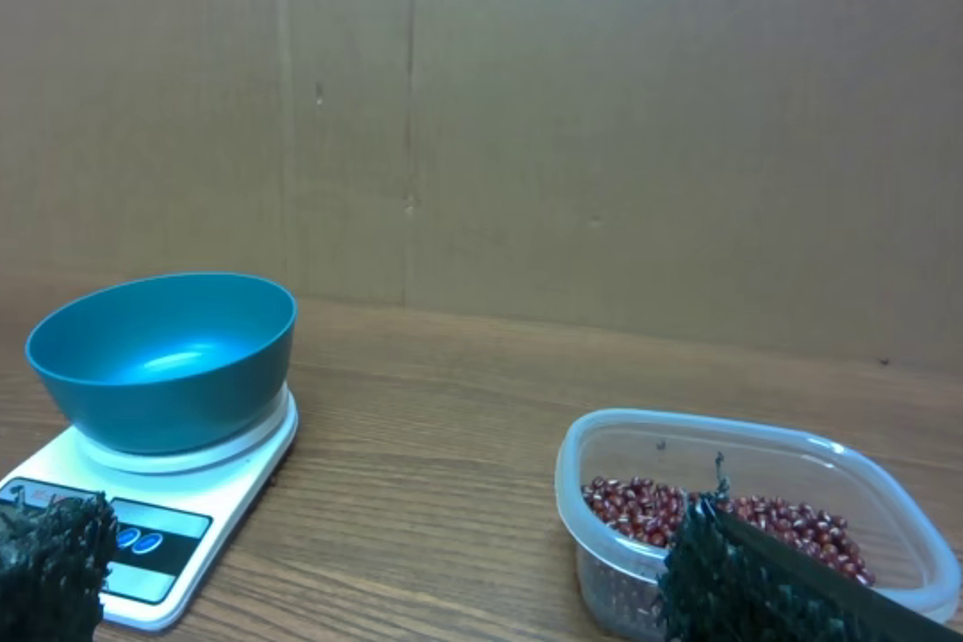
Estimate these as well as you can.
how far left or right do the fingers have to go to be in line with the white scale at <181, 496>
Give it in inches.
5.1 in to the left
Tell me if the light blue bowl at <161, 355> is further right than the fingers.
no
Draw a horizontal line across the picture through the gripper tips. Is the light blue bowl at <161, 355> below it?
no
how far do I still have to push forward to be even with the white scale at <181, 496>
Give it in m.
about 0.194 m
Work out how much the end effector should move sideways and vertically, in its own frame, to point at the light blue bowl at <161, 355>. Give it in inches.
7.3 in to the left and 5.5 in down
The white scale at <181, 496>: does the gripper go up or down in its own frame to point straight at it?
down
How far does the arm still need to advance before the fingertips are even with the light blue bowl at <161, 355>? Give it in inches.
about 12.7 in
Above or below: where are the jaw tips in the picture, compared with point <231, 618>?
above
